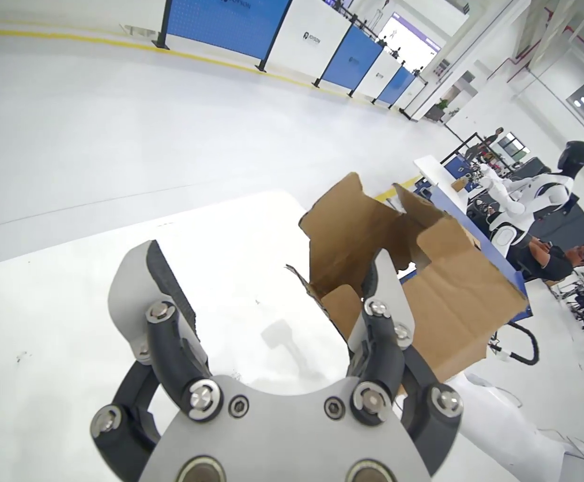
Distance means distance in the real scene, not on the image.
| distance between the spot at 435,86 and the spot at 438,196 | 708 cm. |
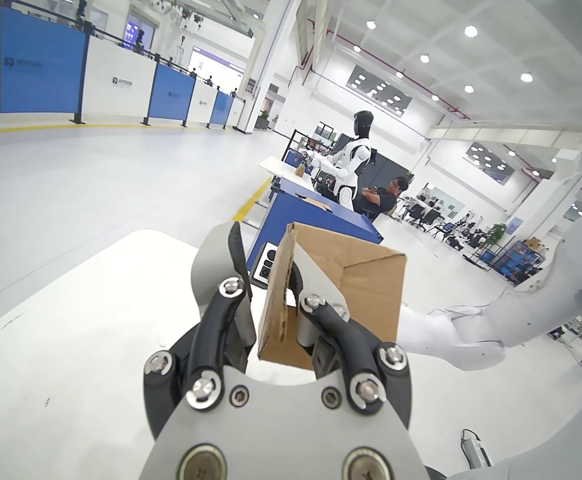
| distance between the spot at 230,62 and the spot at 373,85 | 464 cm. |
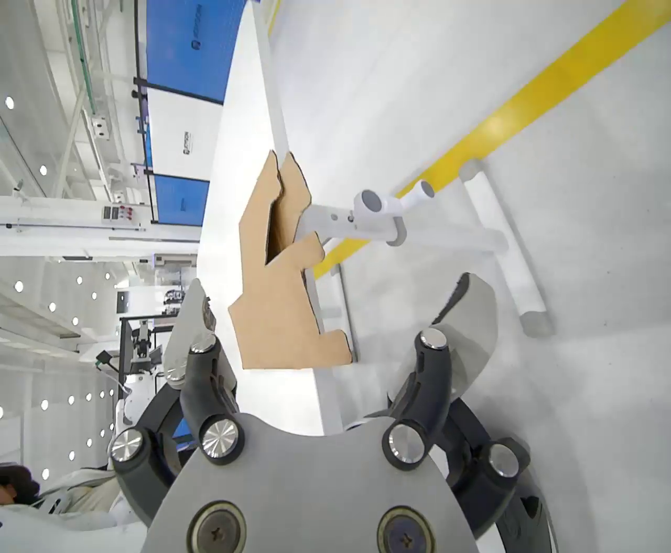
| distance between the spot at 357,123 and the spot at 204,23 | 219 cm. |
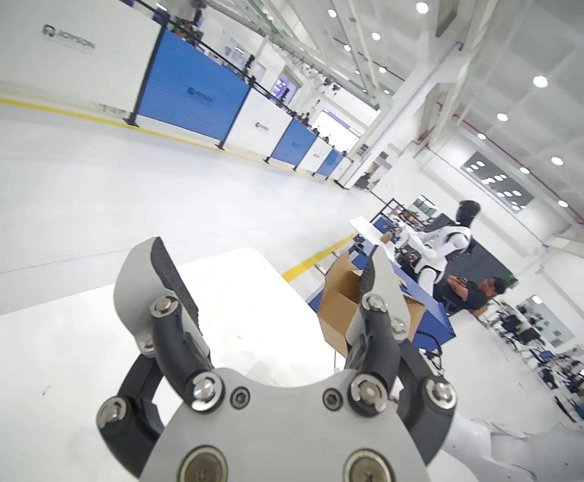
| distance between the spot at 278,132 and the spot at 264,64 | 364 cm. |
